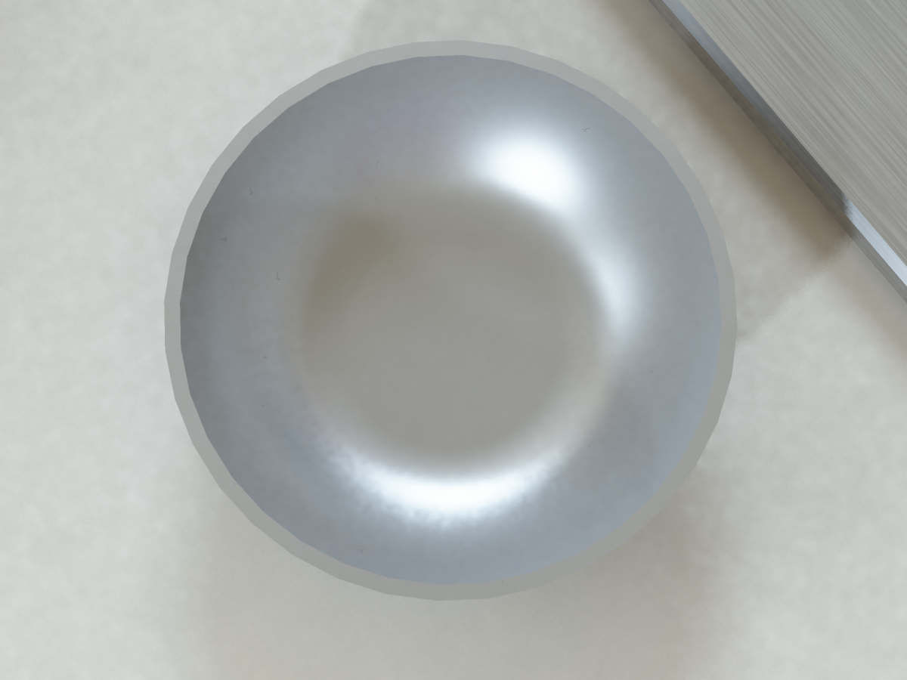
**From the camera, how far is the point at column 562, row 440? Tell me briefly.**
Maybe 19.3 inches.

**Tell me how far into the scene the bowl @ column 450, row 320 sits, measured from the camera. Tell me briefly.**
19.6 inches or so.

**From where this photo was taken, how far away is the point at column 381, row 91? Tell me briefly.**
It's 19.1 inches away.

**From the camera, how far is the point at column 713, row 273? Tell me briefly.**
Looks like 18.6 inches.

**distance from camera to the point at column 323, row 397? Tell me briefly.**
The point at column 323, row 397 sits about 19.5 inches away.

**From this vantage point, how far off is the point at column 443, row 70? Tell me briefly.**
Looks like 19.0 inches.

**I'd like the distance from the camera to the point at column 385, row 214. Tell me briefly.**
It's roughly 19.7 inches from the lens.

